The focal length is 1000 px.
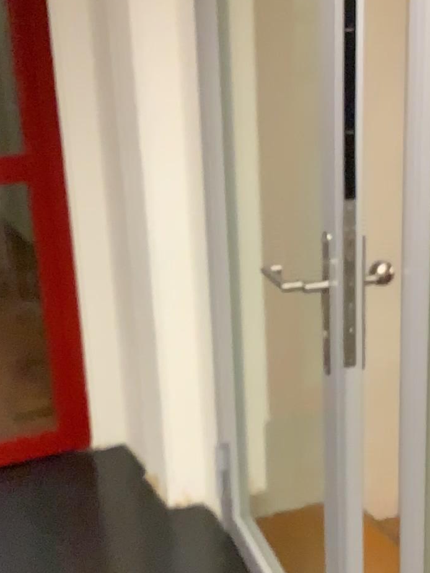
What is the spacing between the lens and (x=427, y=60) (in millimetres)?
1705

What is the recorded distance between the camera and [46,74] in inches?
128

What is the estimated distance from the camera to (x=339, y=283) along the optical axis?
6.21ft

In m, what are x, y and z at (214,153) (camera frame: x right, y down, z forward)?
(0.00, -0.35, 2.68)

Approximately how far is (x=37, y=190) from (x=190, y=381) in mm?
876

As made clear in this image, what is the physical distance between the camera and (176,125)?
275 centimetres

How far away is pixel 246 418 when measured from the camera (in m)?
3.04

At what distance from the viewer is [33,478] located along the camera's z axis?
345 centimetres

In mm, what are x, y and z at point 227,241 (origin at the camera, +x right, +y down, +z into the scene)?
(36, -125, 2843)

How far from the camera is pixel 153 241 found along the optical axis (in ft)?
9.64

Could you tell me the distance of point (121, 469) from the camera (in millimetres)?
3491

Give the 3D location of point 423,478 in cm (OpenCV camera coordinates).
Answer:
(40, 37, 191)

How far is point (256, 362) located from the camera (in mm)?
2993
